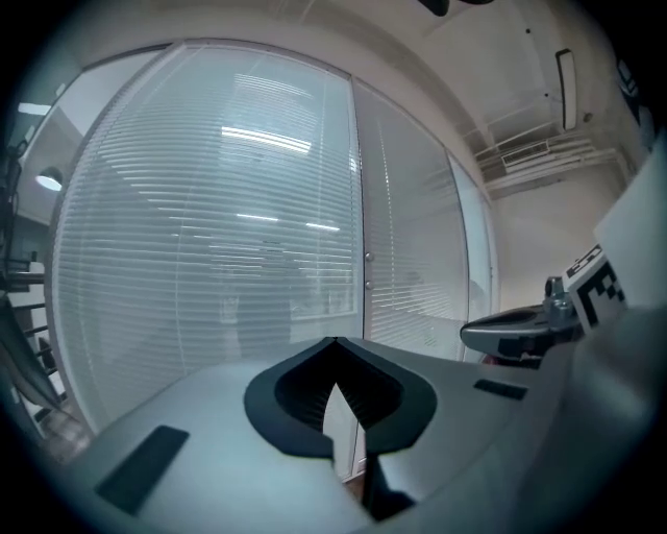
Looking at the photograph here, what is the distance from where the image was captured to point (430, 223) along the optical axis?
78.1 cm

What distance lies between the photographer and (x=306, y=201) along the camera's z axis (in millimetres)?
459

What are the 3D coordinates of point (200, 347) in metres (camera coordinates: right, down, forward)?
(-0.330, 0.206, 0.292)

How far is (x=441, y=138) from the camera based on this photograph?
1.171 metres

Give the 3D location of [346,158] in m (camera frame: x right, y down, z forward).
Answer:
(0.050, -0.421, 0.549)

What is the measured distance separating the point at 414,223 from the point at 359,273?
423 millimetres

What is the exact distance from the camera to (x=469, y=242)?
1.072m

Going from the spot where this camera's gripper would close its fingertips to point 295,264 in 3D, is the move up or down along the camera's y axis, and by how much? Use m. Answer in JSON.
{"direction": "up", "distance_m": 0.054}

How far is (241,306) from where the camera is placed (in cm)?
35.3

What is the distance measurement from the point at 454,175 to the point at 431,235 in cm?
96.6

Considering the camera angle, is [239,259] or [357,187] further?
[357,187]

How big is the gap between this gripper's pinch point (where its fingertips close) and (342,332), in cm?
39.6

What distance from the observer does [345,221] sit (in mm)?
516

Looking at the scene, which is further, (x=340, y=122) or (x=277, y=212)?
(x=340, y=122)

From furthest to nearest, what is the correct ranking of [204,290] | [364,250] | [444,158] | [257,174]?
[444,158], [364,250], [257,174], [204,290]

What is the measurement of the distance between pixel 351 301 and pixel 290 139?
1.950 ft

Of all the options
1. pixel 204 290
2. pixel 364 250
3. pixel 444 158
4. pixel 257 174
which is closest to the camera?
pixel 204 290

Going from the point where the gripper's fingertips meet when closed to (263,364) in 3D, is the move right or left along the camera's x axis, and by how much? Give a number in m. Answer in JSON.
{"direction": "left", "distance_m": 0.191}

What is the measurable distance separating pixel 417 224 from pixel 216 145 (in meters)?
0.869

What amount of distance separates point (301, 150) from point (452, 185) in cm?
128.9

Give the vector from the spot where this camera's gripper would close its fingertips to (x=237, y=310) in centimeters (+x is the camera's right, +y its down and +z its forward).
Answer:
(-24.9, 6.1, 23.8)

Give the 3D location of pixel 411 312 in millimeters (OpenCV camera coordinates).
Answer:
(339, 210, 632)

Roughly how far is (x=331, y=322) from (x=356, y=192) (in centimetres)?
46.5

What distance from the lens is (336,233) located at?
0.496 meters

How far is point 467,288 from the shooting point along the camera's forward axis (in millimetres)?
977

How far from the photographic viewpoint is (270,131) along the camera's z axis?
0.414 metres

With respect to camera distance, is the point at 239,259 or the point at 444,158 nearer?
the point at 239,259
